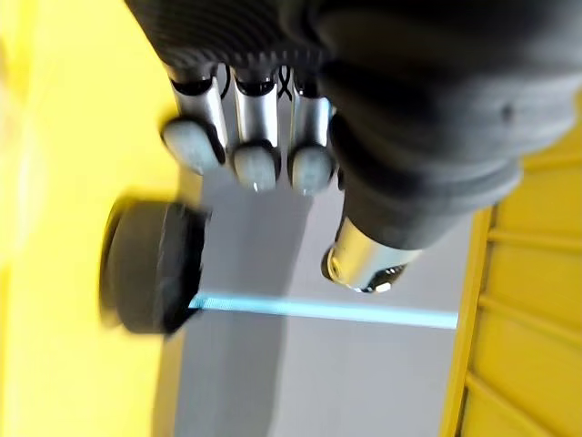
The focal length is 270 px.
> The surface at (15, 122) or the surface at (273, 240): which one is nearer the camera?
surface at (15, 122)
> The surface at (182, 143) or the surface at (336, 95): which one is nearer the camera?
surface at (336, 95)
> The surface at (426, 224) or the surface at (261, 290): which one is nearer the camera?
surface at (426, 224)
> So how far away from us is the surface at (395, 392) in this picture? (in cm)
90.9
